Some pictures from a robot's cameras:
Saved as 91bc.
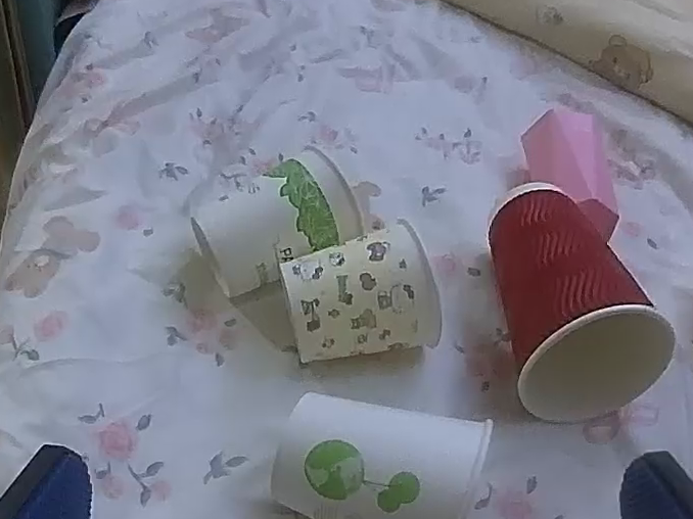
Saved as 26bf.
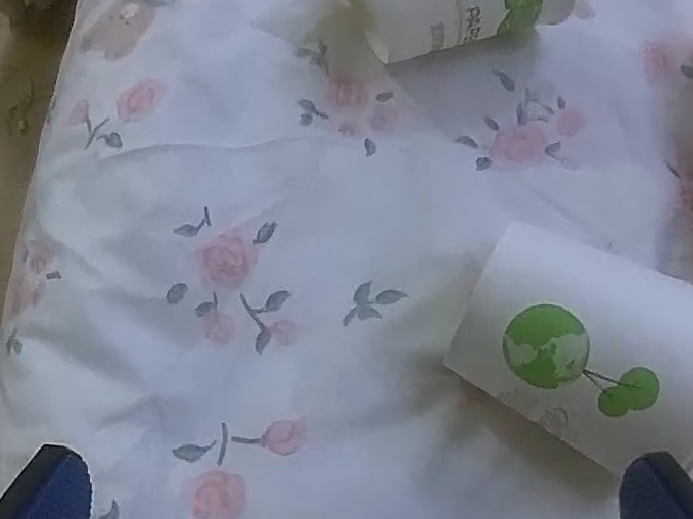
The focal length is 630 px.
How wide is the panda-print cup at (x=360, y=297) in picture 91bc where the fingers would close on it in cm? ~7.3 cm
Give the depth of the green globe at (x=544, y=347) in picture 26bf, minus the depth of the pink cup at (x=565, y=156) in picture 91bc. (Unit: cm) -25.4 cm
